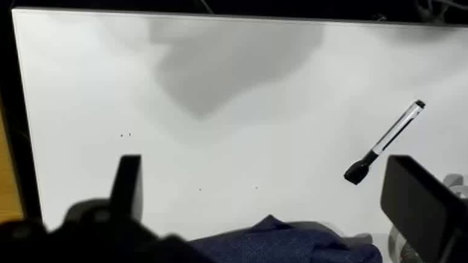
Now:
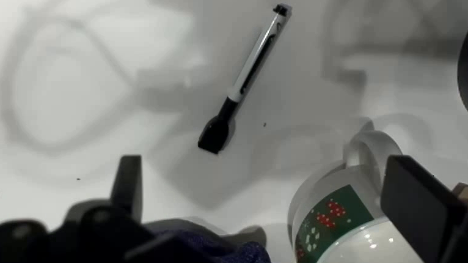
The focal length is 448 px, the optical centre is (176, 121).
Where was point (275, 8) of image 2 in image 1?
[416, 102]
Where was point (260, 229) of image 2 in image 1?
[369, 236]
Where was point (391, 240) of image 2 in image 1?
hidden
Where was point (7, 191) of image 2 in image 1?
[207, 189]
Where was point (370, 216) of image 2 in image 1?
hidden
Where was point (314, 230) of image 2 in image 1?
hidden
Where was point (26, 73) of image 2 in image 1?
[245, 119]
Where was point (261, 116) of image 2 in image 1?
hidden
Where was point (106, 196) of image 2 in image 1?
[273, 200]
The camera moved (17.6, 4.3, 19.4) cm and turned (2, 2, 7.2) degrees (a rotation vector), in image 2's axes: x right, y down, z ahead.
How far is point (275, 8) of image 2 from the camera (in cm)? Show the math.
Match in image 1: (416, 102)
Lens distortion: small
Without the rotation = (416, 102) rotated by (-2, -2, -7.2) degrees = (393, 89)
Shift in x = 393 - 275 = 118 px
Pixels from centre = 393 - 176 = 217 px
Depth = (focal length · move right - pixels from centre · move ahead) / shift = (448 · 17.6 - 217 · 19.4) / 118 = (7884.8 - 4209.8) / 118 = 3675 / 118 = 31.1 cm
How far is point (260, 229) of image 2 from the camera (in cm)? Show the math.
Match in image 1: (369, 236)
Lens distortion: small
Without the rotation = (369, 236) rotated by (-2, -2, -7.2) degrees = (366, 227)
Shift in x = 366 - 260 = 106 px
Pixels from centre = 366 - 176 = 190 px
Depth = (focal length · move right - pixels from centre · move ahead) / shift = (448 · 17.6 - 190 · 19.4) / 106 = (7884.8 - 3686) / 106 = 4198.8 / 106 = 39.6 cm
